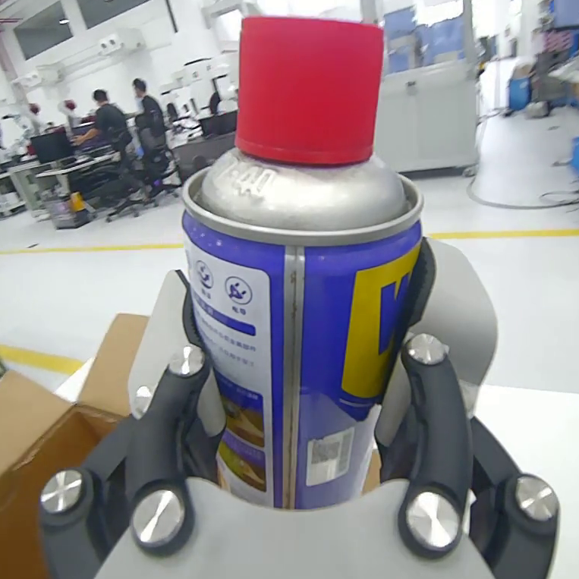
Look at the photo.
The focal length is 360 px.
### Before I do anything, I need to know how wide the red cap is. I need it in mm.
My estimate is 31 millimeters.

### From the camera, how far is the red cap in mm?
Maybe 74 millimeters.

